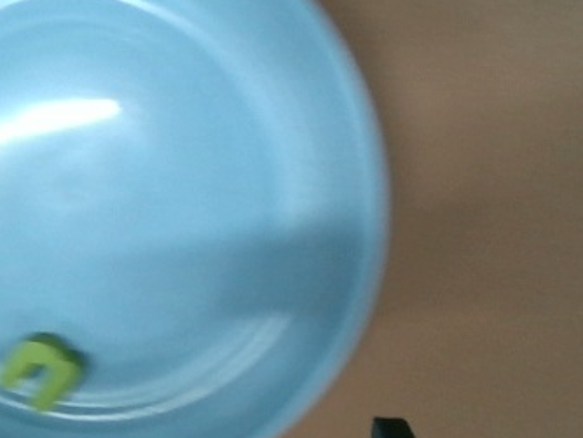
Could you estimate how far the small green letter near 37,363 is from the camera in metres? Leave out the unit.
0.233
Say the depth of the spot at 56,245. (in metres) Leave out the unit.
0.227
Is the spot at 320,116 nearer to the camera than the spot at 479,269, or the other way round?
spot at 320,116
depth of the blue plate near 68,88
(in metres) Leave out the unit.
0.215
How much is the distance from the spot at 56,245 to the blue plate near 68,88 in metres? Leave out the unit.
0.054
